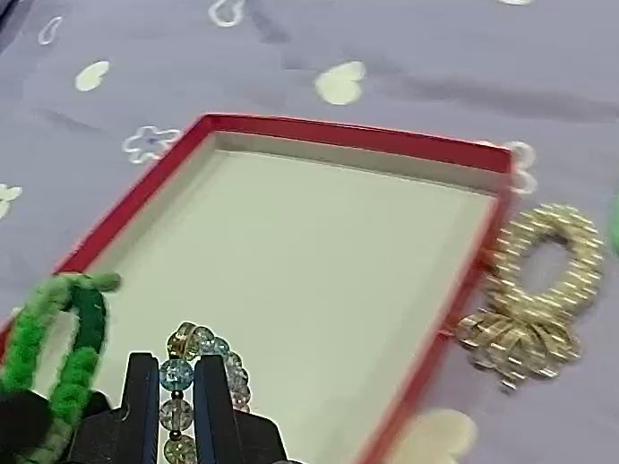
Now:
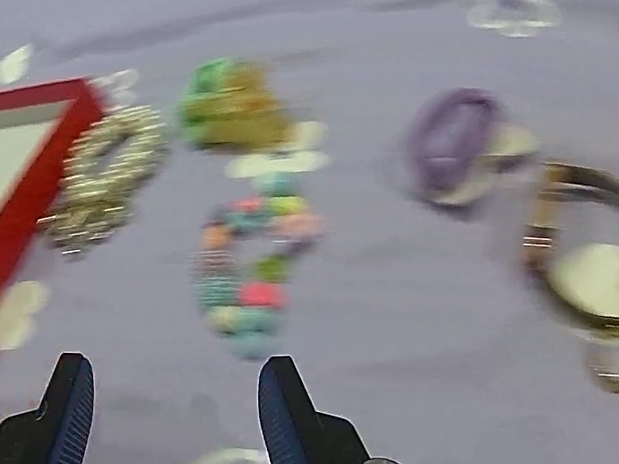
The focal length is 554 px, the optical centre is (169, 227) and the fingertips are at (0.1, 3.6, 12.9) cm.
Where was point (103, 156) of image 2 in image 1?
[527, 259]
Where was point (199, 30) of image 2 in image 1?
[601, 120]
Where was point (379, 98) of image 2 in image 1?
out of view
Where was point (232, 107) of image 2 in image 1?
out of view
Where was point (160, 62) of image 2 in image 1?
[558, 145]
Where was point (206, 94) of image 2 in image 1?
out of view
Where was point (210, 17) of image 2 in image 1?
[614, 109]
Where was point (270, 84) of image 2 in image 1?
out of view
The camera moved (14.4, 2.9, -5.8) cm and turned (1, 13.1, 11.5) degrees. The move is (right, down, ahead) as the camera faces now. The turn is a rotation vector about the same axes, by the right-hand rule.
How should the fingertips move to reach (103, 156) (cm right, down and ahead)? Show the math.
Match in image 1: (527, 259)
Lens distortion: too large to triangulate
Estimated depth ≈ 30.2 cm
Right of the camera = (x - centre x) * depth / focal length = (103 - 169) * 30.2 / 554 = -3.6 cm
Down from the camera = (y - centre y) * depth / focal length = (156 - 227) * 30.2 / 554 = -3.9 cm
Offset = (right, down, depth) - fingertips = (-3.6, -3.9, 30.2) - (0.1, 3.6, 12.9) = (-3.7, -7.5, 17.3) cm
Is that point where the fingertips would close? no
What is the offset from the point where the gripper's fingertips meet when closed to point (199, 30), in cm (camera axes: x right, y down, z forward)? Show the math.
Match in image 1: (601, 120)
Lens distortion: too large to triangulate
Estimated depth ≈ 32.4 cm
Right of the camera ≈ 1.8 cm
Down from the camera ≈ -12.1 cm
Offset = (right, down, depth) - fingertips = (1.8, -12.1, 32.4) - (0.1, 3.6, 12.9) = (1.7, -15.7, 19.5) cm
Is that point where the fingertips would close? no
